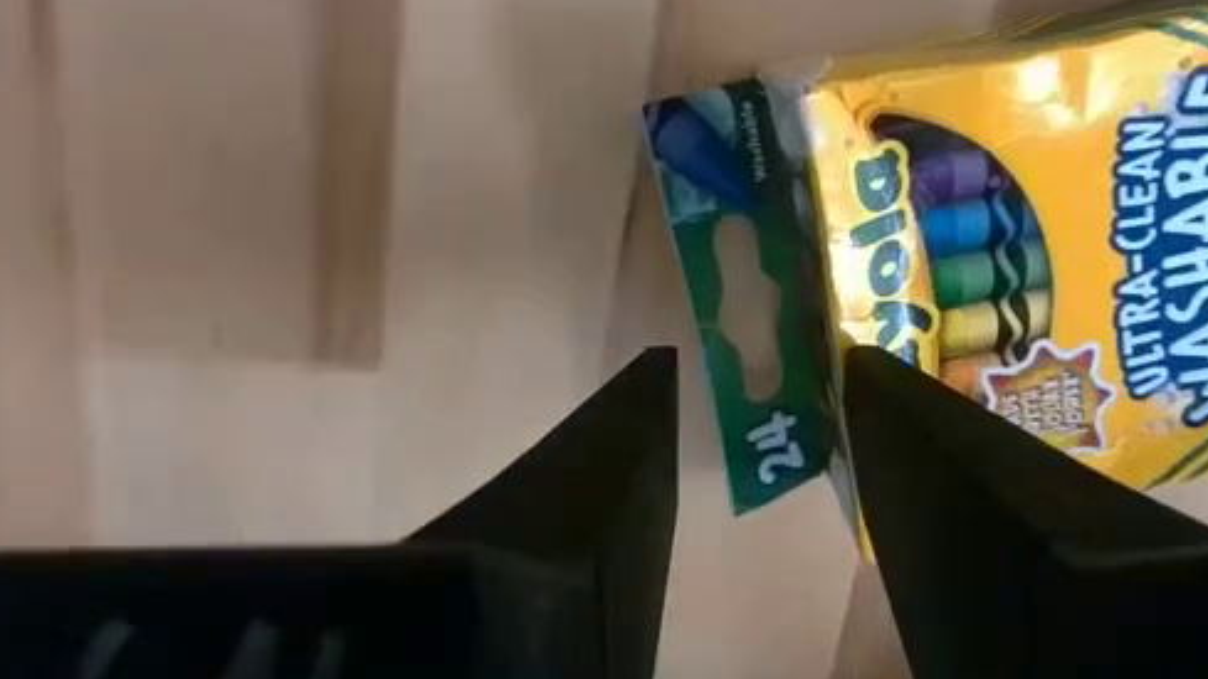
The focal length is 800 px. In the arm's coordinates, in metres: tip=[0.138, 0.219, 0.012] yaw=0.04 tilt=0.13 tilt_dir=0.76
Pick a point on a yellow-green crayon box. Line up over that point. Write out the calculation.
Yellow-green crayon box: at (1145, 188)
Spot straight below the gripper: (760, 339)
Gap right in the image ≈ 0.053 m
Gap up in the image ≈ 0.024 m
Image right, in the arm's axes = (cos(yaw), sin(yaw)) = (cos(0.04), sin(0.04)) = (0.999, 0.040)
Image up, in the arm's axes = (-sin(yaw), cos(yaw)) = (-0.040, 0.999)
Move = gap right × image right + gap up × image up = 0.053 × (0.999, 0.040) + 0.024 × (-0.040, 0.999) = (0.052, 0.026) m
Goal = tip + move = (0.138, 0.219) + (0.052, 0.026) = (0.190, 0.245) m
Length of the move = √(0.052² + 0.026²) = 0.058 m
Lined up before moving (within 0.02 m)? 0.058 ≥ 0.02, so no
